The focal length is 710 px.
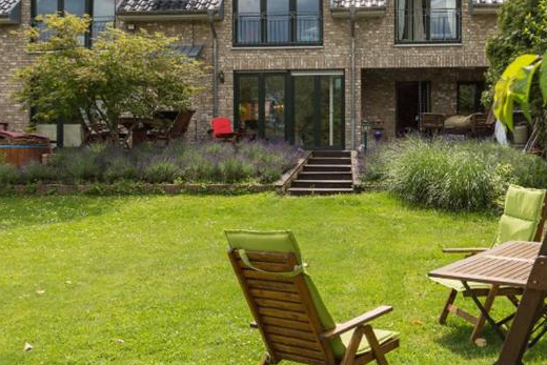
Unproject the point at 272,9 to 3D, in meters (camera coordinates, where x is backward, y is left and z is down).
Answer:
(-19.39, 0.01, -4.79)

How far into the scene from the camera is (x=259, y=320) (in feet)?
13.0

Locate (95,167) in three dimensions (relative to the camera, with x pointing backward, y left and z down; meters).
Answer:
(-14.06, 3.48, -0.30)

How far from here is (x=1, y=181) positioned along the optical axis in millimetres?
13759

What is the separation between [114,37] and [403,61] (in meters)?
7.64

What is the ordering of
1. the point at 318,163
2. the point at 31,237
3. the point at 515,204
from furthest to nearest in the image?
the point at 318,163 → the point at 31,237 → the point at 515,204

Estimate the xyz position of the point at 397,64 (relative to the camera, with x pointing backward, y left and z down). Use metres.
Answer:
(-18.72, -3.32, -3.17)

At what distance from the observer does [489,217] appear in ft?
34.2

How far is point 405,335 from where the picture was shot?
5.41 metres

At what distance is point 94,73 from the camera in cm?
1407

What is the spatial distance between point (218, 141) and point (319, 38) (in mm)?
4595

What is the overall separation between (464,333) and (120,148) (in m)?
10.9

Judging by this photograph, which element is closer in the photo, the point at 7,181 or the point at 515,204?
the point at 515,204

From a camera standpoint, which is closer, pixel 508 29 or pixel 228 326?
pixel 228 326

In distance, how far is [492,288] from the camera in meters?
5.07

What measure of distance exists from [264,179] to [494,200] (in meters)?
4.80

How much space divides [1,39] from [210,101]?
6478 mm

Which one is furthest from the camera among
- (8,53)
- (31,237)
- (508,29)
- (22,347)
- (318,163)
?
(8,53)

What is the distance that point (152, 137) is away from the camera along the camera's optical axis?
1639cm

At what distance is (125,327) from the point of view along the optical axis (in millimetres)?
5793

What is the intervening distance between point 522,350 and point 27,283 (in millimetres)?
5309

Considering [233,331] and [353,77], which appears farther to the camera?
[353,77]

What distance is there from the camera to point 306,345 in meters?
3.83
